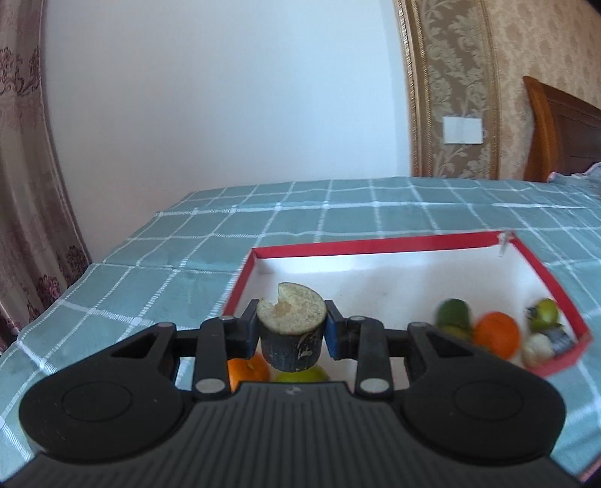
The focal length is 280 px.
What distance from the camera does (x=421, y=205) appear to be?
45.7 cm

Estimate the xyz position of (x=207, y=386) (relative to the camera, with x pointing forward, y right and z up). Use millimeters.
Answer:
(60, -21, -37)

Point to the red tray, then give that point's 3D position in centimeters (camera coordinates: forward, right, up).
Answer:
(376, 246), at (29.7, 9.1, -0.9)

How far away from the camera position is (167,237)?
1.534 ft

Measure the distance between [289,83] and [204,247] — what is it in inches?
23.33

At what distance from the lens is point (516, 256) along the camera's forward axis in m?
0.251

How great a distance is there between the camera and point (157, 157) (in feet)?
2.607

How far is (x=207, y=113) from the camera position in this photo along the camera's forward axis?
75.9 cm

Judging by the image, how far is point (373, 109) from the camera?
0.790 metres

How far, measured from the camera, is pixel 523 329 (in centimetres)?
18.2

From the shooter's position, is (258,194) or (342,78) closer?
(258,194)

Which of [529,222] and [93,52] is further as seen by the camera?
[93,52]

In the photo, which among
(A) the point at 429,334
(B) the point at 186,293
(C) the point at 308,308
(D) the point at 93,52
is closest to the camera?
(A) the point at 429,334

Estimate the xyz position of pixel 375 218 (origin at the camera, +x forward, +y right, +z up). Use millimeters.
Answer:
(432, 130, 31)

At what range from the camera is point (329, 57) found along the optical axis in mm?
714

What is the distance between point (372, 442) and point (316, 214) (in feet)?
1.430

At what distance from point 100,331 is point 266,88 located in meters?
0.752

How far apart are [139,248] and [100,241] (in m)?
0.641
